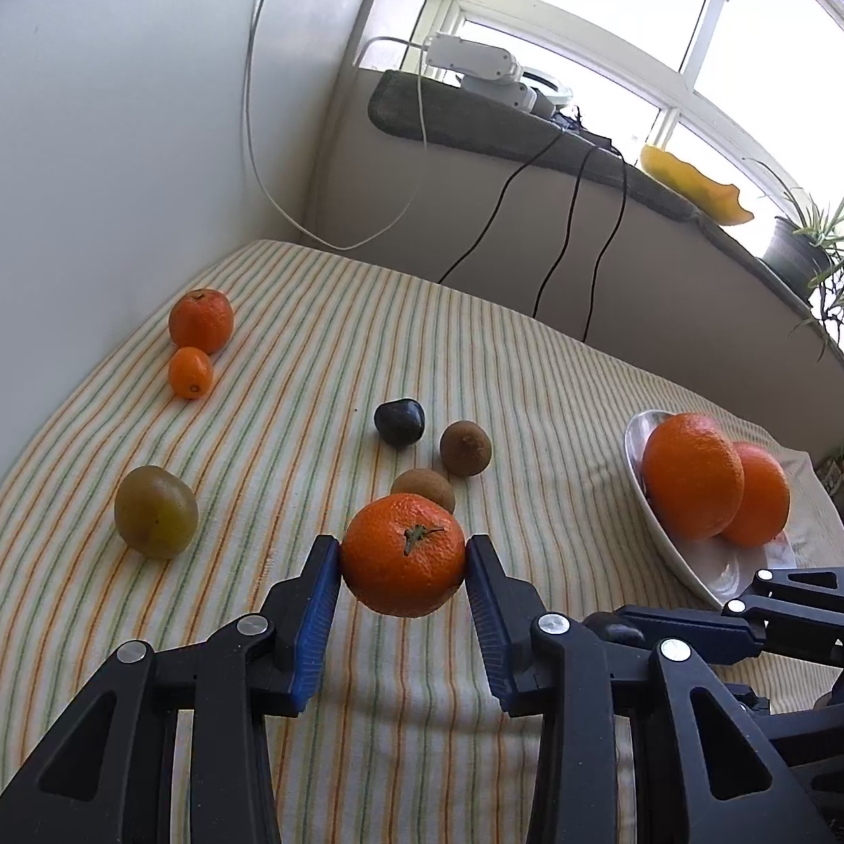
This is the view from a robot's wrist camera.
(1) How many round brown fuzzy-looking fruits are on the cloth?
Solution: There are two of them.
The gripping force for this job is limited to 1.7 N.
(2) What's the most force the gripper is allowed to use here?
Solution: 1.7 N
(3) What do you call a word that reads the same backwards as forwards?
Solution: A palindrome
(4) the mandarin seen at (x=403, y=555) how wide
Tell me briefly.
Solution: I'd estimate 3.4 cm.
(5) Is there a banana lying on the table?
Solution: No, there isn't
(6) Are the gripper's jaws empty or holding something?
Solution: Holding something
